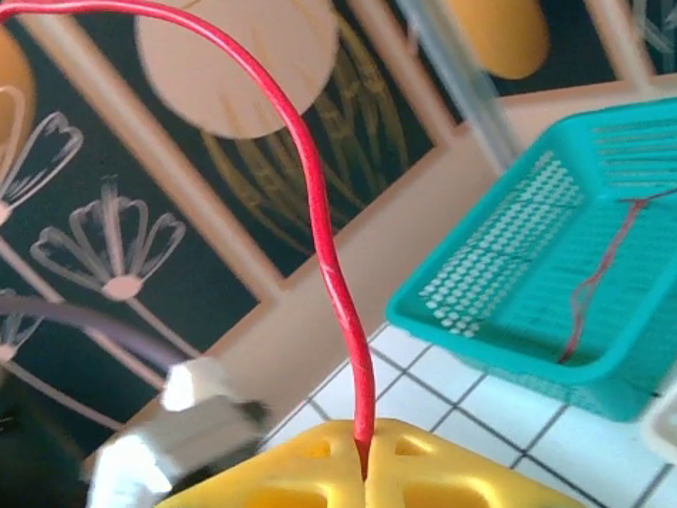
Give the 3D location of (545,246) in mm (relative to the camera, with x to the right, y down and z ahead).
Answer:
(243, -8, 653)

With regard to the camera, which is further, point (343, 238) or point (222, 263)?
point (343, 238)

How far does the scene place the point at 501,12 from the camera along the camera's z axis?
0.709m

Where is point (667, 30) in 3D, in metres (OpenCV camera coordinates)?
(0.335, -0.227, 0.554)

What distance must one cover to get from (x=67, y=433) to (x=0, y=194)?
11.55 inches

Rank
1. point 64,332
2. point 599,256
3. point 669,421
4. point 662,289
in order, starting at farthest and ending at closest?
1. point 64,332
2. point 599,256
3. point 662,289
4. point 669,421

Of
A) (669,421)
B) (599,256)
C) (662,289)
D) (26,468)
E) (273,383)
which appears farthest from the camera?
(273,383)

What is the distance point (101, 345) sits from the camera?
2.259 feet

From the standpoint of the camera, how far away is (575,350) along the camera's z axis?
52.0 centimetres

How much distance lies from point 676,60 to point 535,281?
27.3cm

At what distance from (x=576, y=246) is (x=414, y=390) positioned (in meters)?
0.246

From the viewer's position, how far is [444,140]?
850mm

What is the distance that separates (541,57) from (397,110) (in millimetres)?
206

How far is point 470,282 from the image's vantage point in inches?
24.10

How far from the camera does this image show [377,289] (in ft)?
2.731

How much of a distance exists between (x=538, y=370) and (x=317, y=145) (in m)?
0.472

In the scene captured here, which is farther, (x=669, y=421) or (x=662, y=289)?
(x=662, y=289)

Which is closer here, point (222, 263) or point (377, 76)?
point (222, 263)

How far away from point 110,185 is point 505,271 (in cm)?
47.0

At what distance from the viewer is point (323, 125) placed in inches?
30.20

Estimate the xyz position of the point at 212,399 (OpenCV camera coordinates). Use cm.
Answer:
(-4.2, 4.9, 19.1)

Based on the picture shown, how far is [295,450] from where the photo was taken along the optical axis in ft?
0.260

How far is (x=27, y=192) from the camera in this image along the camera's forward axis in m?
0.630
